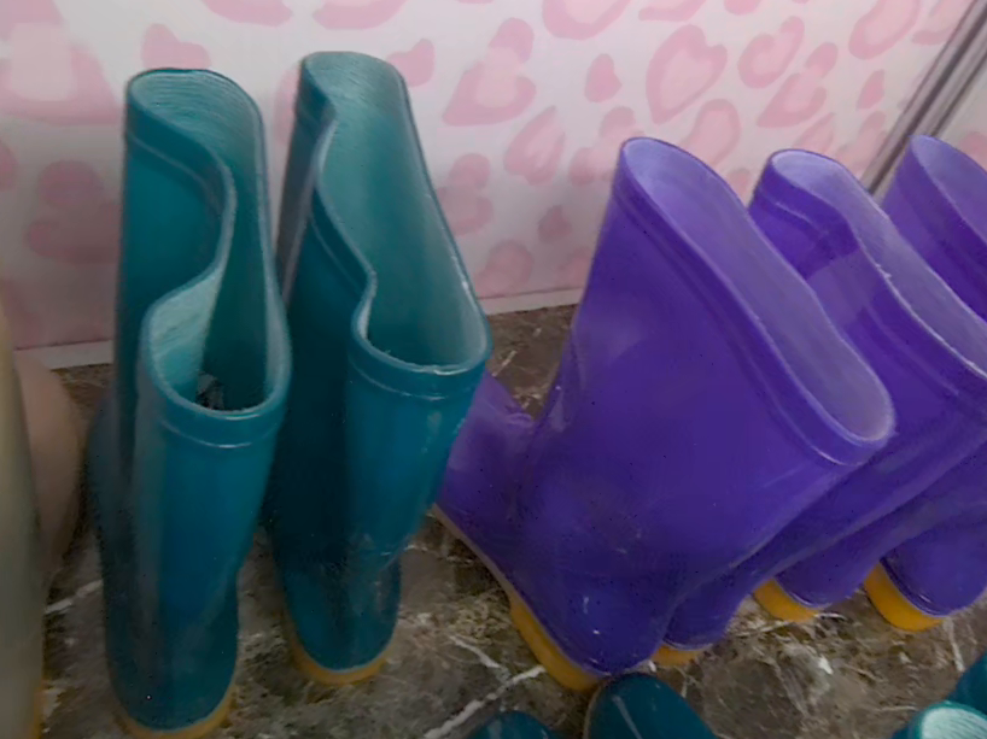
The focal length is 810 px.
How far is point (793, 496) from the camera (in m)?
0.312
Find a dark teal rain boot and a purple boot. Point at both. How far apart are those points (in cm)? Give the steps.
Dark teal rain boot: pixel (387, 324), depth ≈ 25.2 cm
Purple boot: pixel (717, 404), depth ≈ 32.4 cm
Gap in the image plane ≈ 12.2 cm
Depth gap = 32.4 − 25.2 = 7.2 cm
Distance = √(gap in the image plane² + depth gap²) = √(12.2² + 7.2²) = 14.2 cm
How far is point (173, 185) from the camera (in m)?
0.288
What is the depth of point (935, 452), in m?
0.357
